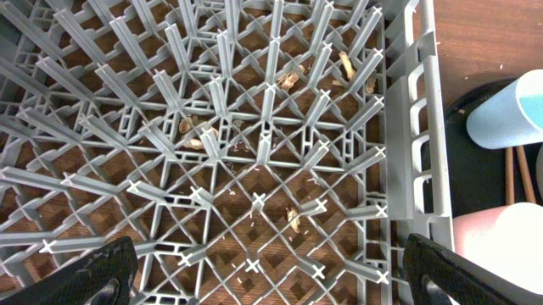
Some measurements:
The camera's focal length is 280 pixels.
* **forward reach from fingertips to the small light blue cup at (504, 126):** 22 centimeters
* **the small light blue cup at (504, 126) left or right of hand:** Right
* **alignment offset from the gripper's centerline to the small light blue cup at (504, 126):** 26 centimeters to the right and 4 centimeters down
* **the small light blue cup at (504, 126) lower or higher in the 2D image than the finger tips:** Higher
